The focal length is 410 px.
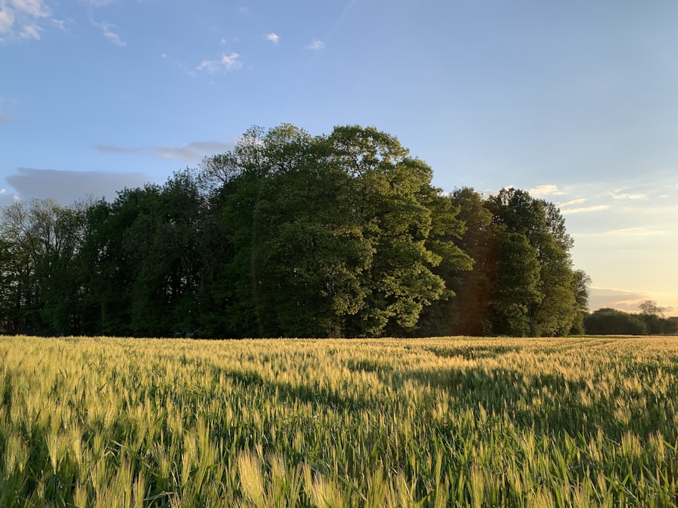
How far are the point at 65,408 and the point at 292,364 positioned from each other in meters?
3.95

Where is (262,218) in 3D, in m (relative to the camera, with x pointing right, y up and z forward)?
(-5.80, 2.68, 30.77)

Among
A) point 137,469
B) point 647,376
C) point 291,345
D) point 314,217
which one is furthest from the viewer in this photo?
point 314,217

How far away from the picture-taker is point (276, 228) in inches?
1171

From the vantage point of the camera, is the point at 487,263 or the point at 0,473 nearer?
the point at 0,473

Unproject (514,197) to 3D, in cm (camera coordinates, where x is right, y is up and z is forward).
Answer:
(2055, 664, 4788)

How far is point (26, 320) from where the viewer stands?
54875 mm

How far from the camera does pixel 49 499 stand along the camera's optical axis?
1.61 meters

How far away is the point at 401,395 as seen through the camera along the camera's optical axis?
3.79 meters

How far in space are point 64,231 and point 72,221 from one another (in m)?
1.92

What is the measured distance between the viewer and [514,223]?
4641 centimetres

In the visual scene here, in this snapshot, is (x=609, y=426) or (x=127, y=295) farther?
(x=127, y=295)

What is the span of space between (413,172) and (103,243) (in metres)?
33.7

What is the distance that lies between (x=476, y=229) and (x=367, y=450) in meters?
43.3

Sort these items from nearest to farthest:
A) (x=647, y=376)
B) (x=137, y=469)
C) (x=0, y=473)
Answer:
(x=0, y=473) → (x=137, y=469) → (x=647, y=376)

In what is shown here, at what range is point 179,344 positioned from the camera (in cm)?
1263

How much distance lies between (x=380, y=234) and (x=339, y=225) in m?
4.49

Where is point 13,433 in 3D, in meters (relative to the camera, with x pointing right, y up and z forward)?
(-1.66, -0.92, 2.09)

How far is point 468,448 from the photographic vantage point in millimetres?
2207

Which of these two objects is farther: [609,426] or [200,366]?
[200,366]

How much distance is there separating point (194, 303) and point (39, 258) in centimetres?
2492

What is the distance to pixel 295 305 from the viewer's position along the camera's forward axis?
1198 inches

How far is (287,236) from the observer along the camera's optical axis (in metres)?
26.9
